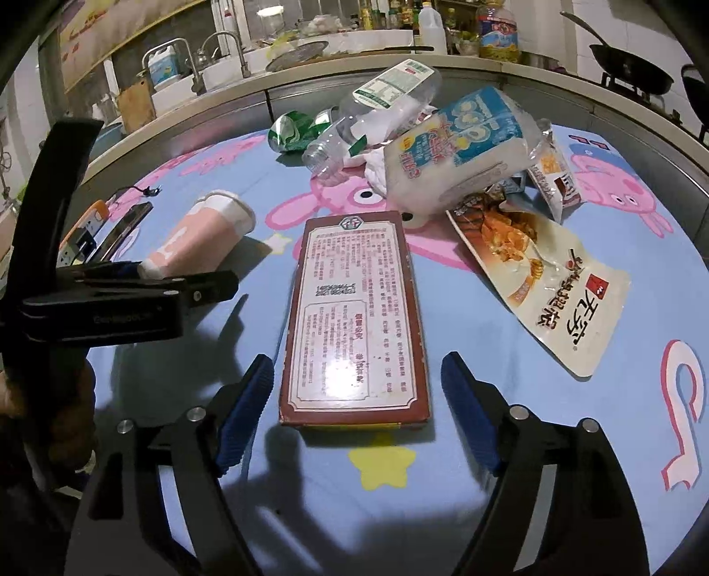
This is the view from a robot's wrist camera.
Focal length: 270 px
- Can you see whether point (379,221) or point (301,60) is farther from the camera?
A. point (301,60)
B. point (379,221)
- A
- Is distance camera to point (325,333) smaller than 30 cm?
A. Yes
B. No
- A
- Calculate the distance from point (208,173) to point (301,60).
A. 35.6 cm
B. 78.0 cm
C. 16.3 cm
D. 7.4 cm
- B
